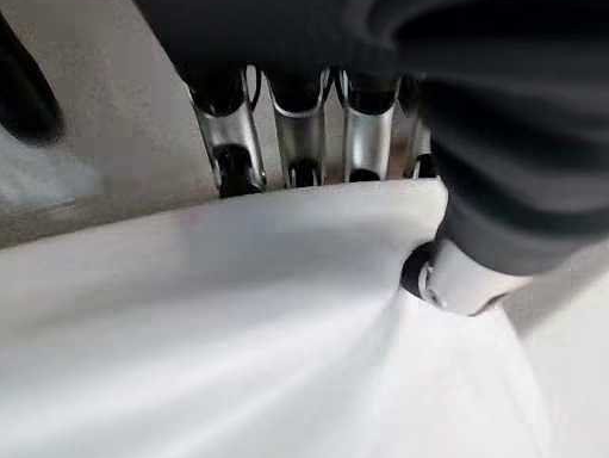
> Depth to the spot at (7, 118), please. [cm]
51 cm
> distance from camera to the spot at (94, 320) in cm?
12 cm
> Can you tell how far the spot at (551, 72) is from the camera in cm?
5 cm
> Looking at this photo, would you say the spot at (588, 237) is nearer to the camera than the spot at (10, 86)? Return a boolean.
true
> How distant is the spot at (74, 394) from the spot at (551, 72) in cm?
14 cm
